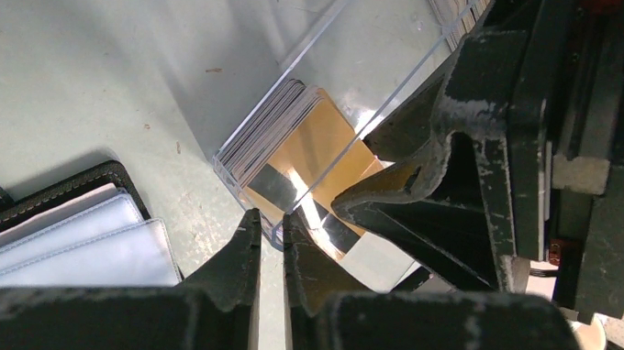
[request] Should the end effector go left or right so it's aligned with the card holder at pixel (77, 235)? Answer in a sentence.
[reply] Compared with the jaws, the card holder at pixel (77, 235) is off to the left.
